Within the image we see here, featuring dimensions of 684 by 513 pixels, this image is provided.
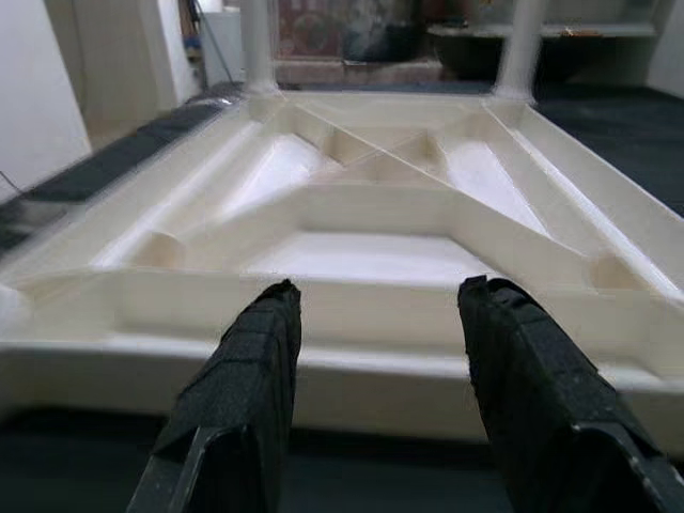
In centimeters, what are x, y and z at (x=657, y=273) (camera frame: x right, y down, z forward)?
(14.0, 0.8, 19.0)

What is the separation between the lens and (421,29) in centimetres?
90.7

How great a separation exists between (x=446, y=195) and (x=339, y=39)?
2.727 feet

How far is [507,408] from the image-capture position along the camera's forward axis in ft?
0.246

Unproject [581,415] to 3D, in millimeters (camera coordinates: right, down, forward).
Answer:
(33, 22, 59)

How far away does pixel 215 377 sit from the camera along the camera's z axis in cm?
6.8

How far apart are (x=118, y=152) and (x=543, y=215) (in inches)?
15.16

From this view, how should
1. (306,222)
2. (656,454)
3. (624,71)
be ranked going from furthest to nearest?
(624,71), (306,222), (656,454)

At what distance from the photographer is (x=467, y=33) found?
82.7 cm

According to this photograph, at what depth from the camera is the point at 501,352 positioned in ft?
0.255

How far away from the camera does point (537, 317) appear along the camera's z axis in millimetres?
77

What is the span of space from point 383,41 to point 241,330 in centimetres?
96.1

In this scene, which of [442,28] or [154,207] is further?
[442,28]

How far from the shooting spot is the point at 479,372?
8.8 cm

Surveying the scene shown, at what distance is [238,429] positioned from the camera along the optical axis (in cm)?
6.0

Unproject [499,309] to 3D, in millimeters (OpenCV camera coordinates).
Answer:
(30, 11, 82)

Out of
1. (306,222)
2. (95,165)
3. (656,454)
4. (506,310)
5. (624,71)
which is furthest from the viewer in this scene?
(624,71)

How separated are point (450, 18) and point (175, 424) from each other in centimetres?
99.2

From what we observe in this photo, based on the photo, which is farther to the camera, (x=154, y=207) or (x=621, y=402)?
(x=154, y=207)

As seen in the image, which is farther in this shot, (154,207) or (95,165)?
(95,165)

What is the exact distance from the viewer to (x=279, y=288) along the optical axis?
0.098 metres

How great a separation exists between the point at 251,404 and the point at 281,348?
0.016 m
